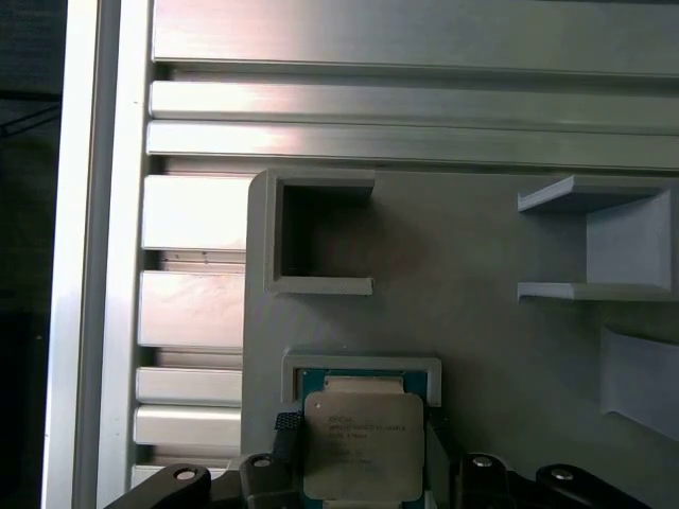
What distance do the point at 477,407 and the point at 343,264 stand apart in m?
0.077

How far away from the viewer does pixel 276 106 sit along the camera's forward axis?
0.580ft

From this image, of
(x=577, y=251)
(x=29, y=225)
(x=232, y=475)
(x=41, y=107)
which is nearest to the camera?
(x=232, y=475)

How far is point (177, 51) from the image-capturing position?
177 millimetres

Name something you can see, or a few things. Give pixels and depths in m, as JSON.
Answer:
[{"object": "cpu", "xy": [360, 455], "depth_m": 0.143}]

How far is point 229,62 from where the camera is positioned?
0.579 feet

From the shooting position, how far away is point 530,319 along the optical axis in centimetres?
16.6

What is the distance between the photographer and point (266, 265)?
0.127 m

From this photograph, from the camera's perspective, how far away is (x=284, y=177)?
0.132 meters

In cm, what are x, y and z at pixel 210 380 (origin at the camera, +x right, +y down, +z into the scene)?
(-5.2, 5.0, 17.3)

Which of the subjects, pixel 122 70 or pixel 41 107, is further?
pixel 41 107

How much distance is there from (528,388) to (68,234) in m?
0.197

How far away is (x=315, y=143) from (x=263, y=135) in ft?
0.072

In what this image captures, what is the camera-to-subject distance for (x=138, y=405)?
6.85 inches

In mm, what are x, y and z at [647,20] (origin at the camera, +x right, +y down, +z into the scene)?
(131, -101, 176)

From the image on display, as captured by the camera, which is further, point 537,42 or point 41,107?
point 41,107

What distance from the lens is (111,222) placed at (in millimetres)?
175

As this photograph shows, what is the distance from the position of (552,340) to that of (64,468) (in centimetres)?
20.5
